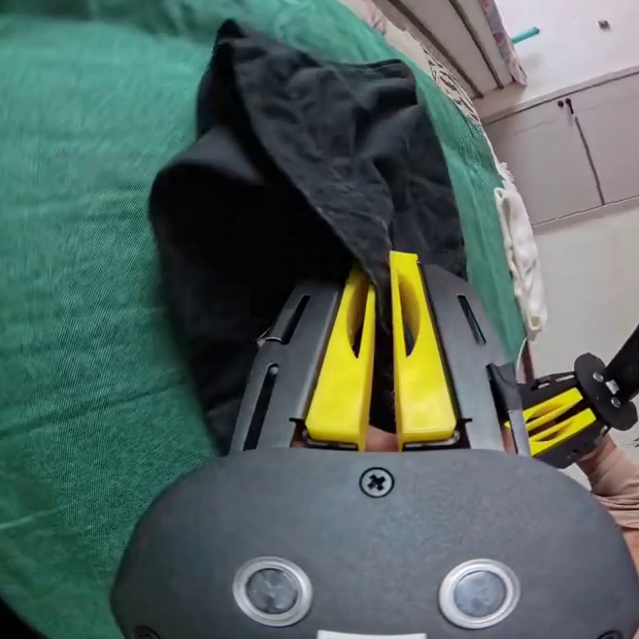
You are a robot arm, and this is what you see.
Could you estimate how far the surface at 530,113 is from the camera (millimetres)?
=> 1685 millimetres.
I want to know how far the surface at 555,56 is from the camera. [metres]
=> 1.251 metres.
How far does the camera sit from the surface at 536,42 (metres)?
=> 1.288 metres.
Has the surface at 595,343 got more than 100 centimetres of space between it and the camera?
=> Yes.
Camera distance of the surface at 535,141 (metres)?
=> 1.758 metres.
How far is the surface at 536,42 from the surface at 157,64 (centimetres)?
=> 325.0 centimetres.
